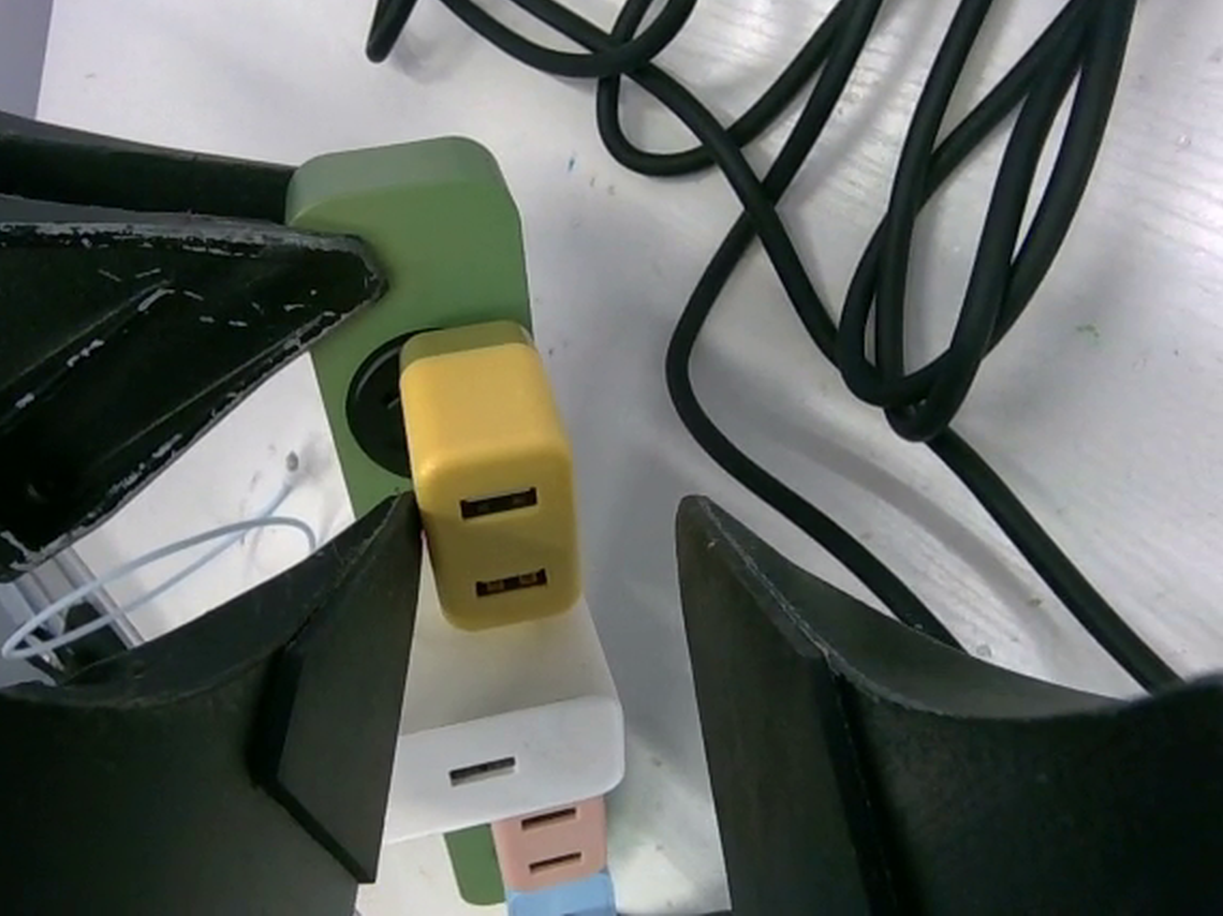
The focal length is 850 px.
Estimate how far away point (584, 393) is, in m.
0.287
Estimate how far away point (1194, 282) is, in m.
0.189
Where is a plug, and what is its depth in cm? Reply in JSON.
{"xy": [488, 477], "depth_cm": 13.5}
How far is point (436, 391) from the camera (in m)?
0.145
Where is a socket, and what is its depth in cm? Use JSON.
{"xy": [421, 241], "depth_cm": 16.1}
